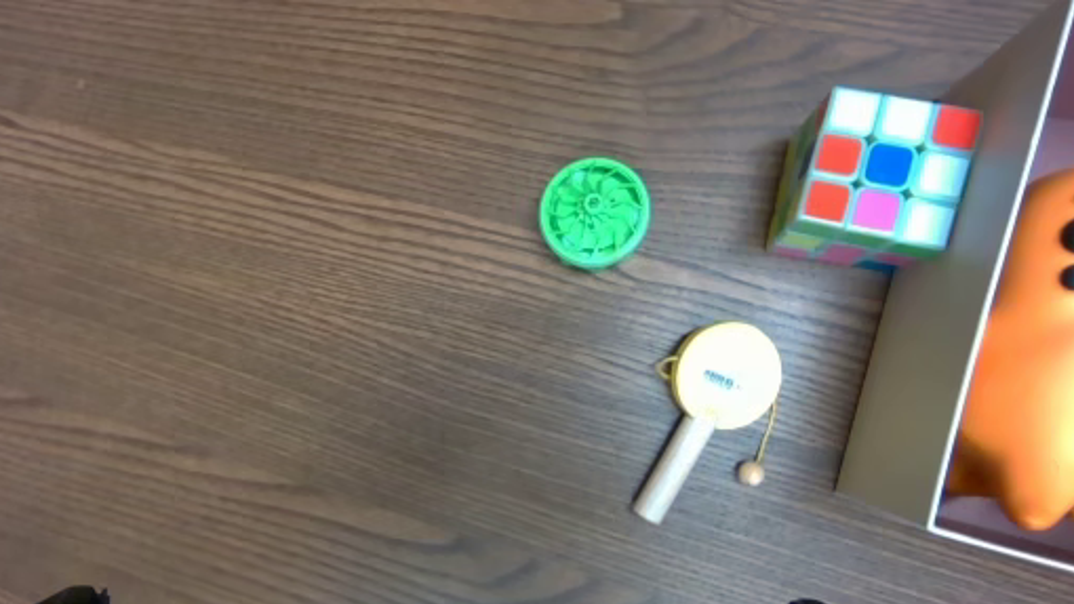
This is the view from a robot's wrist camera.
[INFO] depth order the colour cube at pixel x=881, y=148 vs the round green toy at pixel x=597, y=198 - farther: round green toy
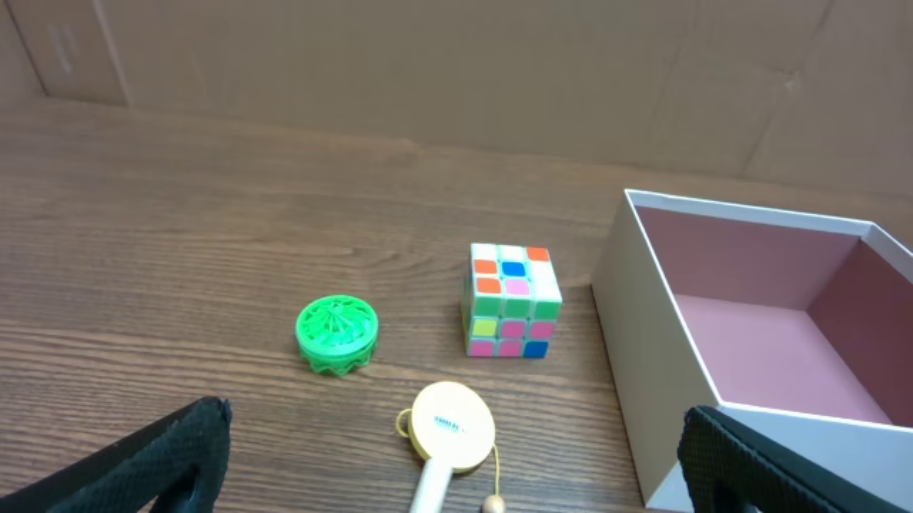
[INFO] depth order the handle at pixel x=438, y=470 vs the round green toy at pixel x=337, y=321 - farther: round green toy
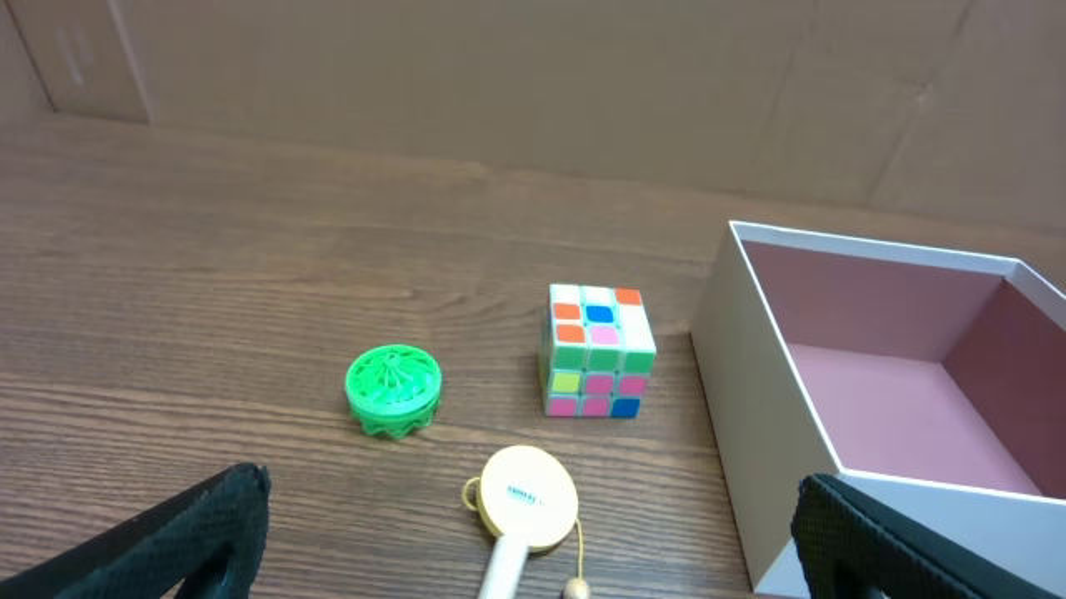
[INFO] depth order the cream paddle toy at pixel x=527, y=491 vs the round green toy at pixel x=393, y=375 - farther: round green toy
